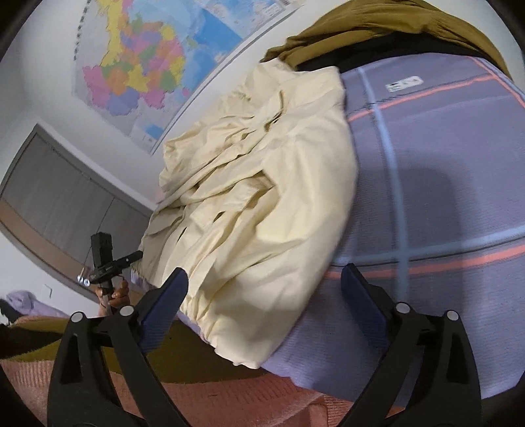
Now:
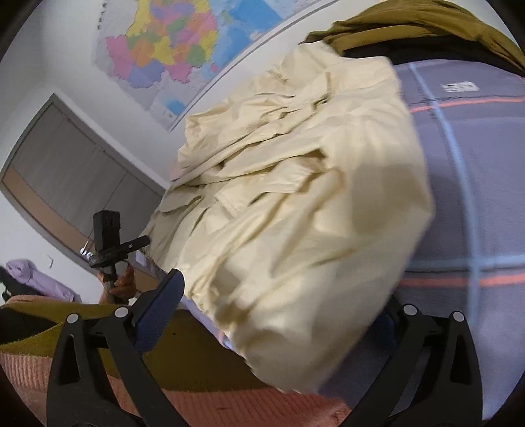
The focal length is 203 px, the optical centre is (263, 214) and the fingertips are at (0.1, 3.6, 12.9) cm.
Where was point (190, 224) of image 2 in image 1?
[173, 243]
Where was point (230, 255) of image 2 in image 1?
[199, 265]
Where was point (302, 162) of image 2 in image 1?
[251, 182]
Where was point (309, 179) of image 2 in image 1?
[256, 196]
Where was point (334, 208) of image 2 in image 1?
[271, 219]
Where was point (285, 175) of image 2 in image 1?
[236, 195]
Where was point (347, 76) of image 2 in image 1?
[297, 92]
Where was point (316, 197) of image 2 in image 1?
[257, 212]
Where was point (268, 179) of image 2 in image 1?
[225, 200]
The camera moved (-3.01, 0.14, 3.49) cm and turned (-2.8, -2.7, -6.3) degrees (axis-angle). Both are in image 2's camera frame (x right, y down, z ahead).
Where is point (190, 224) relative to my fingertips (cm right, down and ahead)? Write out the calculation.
Match in image 1: (173, 243)
Lens distortion: small
Corrected for the turn = (173, 243) rotated by (2.8, 2.7, 6.3) degrees = (183, 223)
Shift in x = 183 - 190 = -7 px, too small to triangulate
Depth by eye ~ 25.5 cm
Right of the camera ~ -9.5 cm
Down from the camera ~ 1.2 cm
Offset = (right, down, depth) - fingertips = (-9.5, 1.2, 25.5) - (0.1, 3.6, 12.9) = (-9.6, -2.4, 12.6) cm
Is that point where the fingertips would close? no
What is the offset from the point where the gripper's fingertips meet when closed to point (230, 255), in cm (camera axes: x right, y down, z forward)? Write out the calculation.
Match in image 1: (199, 265)
Lens distortion: too large to triangulate
Depth by eye ~ 14.8 cm
Right of the camera = (x - centre x) * depth / focal length = (230 - 263) * 14.8 / 203 = -2.4 cm
Down from the camera = (y - centre y) * depth / focal length = (255 - 214) * 14.8 / 203 = 3.0 cm
Offset = (right, down, depth) - fingertips = (-2.4, 3.0, 14.8) - (0.1, 3.6, 12.9) = (-2.5, -0.6, 1.9) cm
Is that point where the fingertips would close? no
